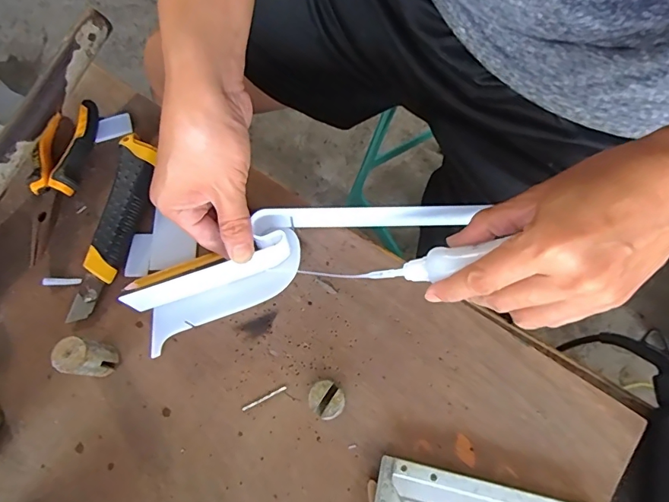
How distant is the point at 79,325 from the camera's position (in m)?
0.358

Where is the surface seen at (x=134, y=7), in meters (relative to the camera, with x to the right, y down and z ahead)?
(-0.677, -0.825, 1.489)

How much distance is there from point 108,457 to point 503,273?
307 millimetres

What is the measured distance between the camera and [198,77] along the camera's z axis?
0.277m

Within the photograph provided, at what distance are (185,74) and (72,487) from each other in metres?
0.302

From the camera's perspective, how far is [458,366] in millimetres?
350

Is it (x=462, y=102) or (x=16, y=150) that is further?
(x=462, y=102)

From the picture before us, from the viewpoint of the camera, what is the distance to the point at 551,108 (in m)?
0.392

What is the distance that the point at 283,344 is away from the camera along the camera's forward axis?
357mm

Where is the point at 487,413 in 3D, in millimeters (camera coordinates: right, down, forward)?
(114, 121, 339)

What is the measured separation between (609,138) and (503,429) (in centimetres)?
25.0

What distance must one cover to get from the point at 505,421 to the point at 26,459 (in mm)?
358

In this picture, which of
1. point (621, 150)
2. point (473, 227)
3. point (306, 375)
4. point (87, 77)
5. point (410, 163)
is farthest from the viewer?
point (410, 163)

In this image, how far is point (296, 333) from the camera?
0.360 metres

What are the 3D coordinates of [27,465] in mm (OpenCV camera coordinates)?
(-229, 159, 324)

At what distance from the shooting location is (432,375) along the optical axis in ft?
1.143

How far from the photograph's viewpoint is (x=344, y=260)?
379mm

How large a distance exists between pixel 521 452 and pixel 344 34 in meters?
0.436

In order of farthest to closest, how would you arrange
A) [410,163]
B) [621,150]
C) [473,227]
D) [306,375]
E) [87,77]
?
[410,163] → [87,77] → [306,375] → [473,227] → [621,150]

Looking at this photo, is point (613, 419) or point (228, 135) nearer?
point (228, 135)

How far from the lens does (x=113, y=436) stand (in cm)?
33.1

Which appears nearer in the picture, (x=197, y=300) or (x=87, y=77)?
(x=197, y=300)

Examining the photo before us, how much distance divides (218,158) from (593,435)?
329 millimetres
